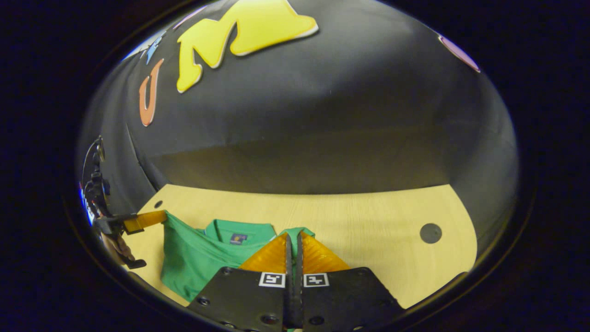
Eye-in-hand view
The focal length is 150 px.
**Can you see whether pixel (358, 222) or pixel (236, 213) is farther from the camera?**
Pixel (236, 213) is deeper.

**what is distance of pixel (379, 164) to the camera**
The depth is 0.231 m.

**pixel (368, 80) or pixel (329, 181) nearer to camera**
Pixel (368, 80) is the nearer one.

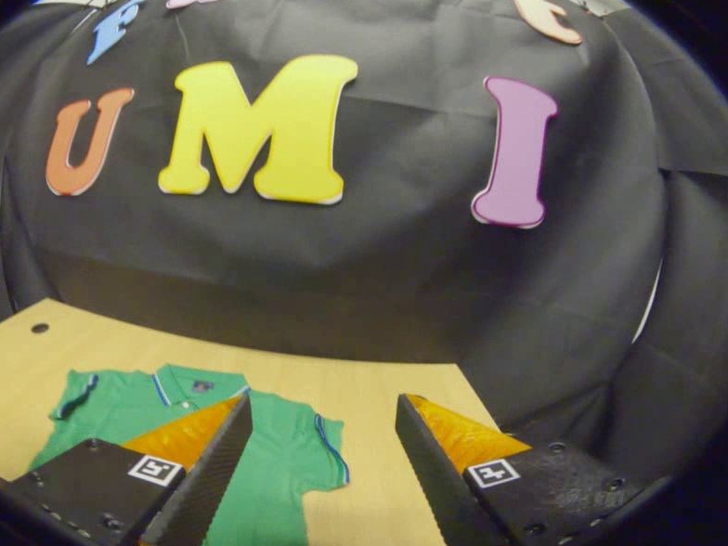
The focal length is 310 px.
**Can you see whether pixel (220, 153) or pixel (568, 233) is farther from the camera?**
Pixel (568, 233) is deeper.

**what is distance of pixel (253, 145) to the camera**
The depth is 0.433 m.

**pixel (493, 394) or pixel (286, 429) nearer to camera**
Pixel (286, 429) is the nearer one.

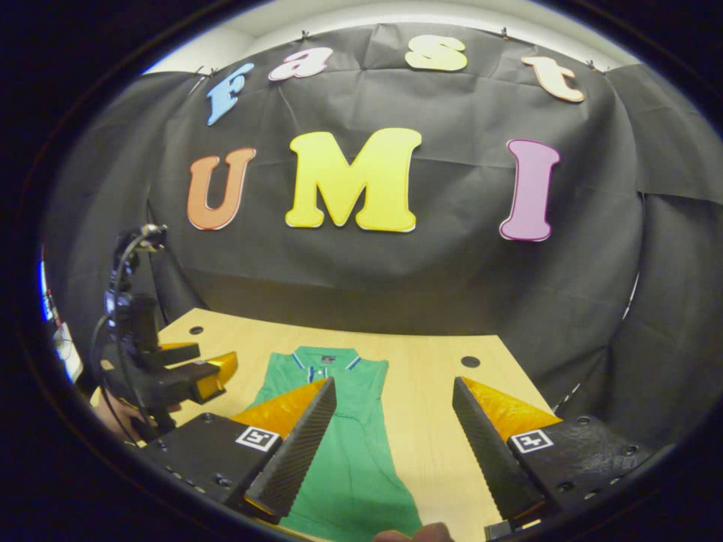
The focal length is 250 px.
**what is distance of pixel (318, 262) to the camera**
The depth is 0.645 m.

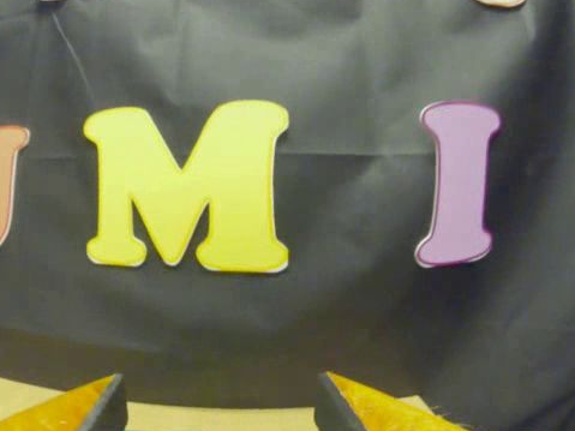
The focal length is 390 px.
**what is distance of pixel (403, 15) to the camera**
The depth is 0.658 m.

